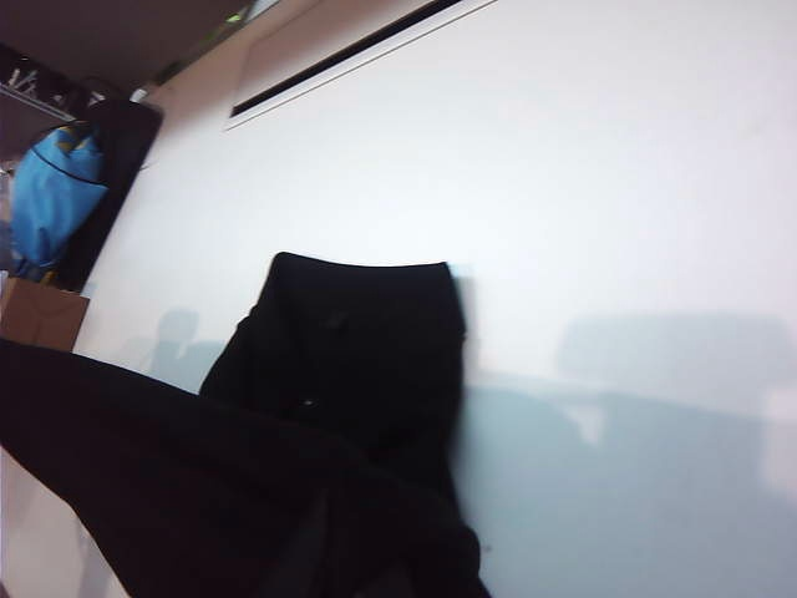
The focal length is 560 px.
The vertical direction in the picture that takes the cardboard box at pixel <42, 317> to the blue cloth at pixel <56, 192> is up.
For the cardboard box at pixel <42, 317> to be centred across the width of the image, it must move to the right.
